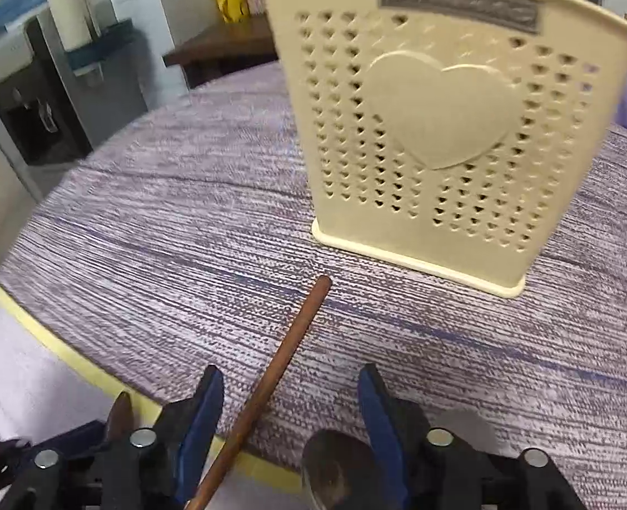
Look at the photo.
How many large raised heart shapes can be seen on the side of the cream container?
One
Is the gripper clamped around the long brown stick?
No, the gripper's fingers are apart and not clamped around the stick.
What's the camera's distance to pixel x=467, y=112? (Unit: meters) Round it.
0.11 meters
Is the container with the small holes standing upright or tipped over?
It is standing upright.
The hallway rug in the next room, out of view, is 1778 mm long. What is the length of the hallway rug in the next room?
1778 mm
